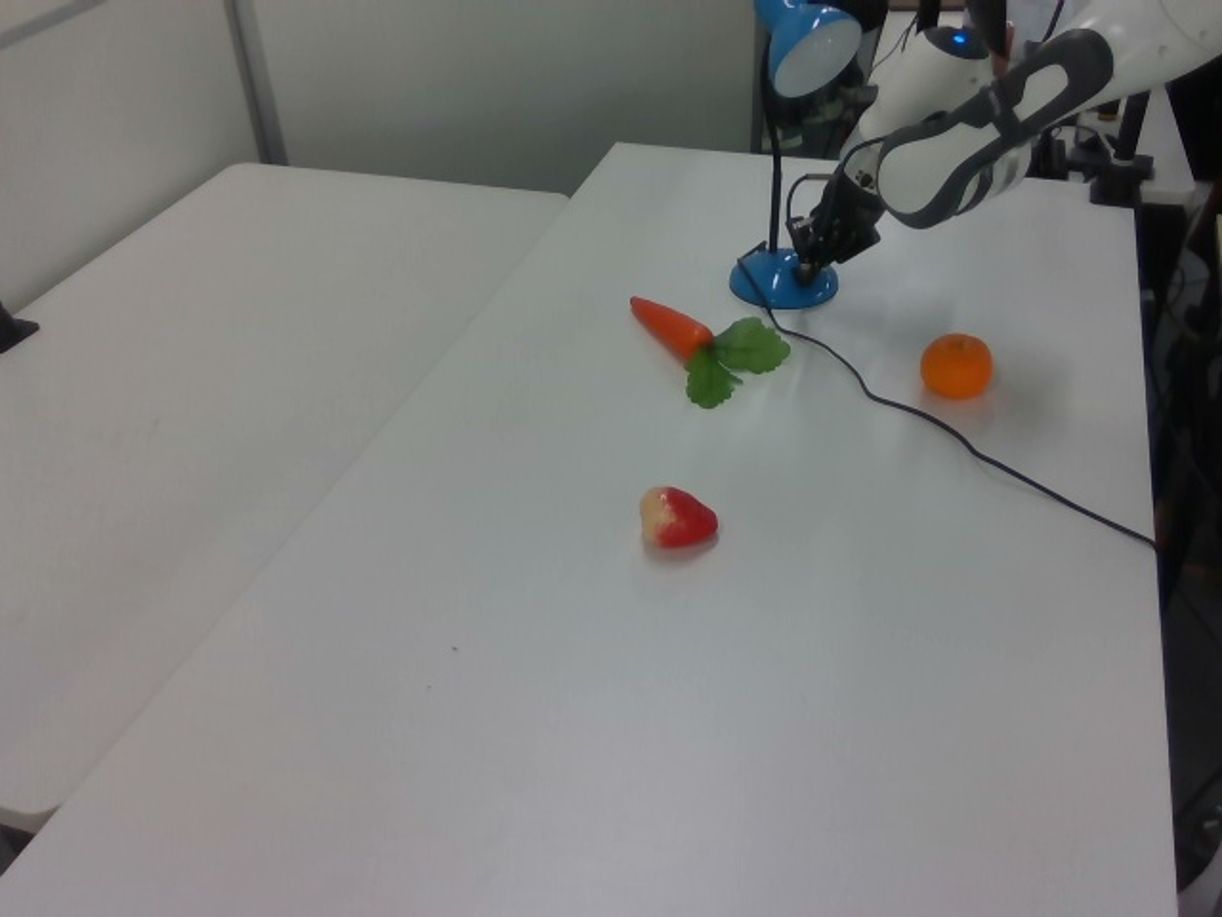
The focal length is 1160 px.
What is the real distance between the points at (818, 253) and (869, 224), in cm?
7.8
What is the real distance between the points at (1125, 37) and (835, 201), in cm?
38.3
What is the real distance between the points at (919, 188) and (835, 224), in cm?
23.6
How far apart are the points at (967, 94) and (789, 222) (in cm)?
25.7
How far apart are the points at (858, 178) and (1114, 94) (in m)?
0.309
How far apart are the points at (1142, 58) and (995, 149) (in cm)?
13.9
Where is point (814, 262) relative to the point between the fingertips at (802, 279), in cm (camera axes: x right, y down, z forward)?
0.6, -1.4, -4.4
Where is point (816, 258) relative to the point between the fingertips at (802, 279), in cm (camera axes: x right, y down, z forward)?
0.8, -1.8, -5.0
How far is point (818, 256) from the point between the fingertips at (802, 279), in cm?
5.6
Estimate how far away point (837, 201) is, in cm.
131.1
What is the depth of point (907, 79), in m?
1.179
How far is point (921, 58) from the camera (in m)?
1.162
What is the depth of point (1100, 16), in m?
0.990
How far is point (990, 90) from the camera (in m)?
1.053
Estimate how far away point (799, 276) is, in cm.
142.4
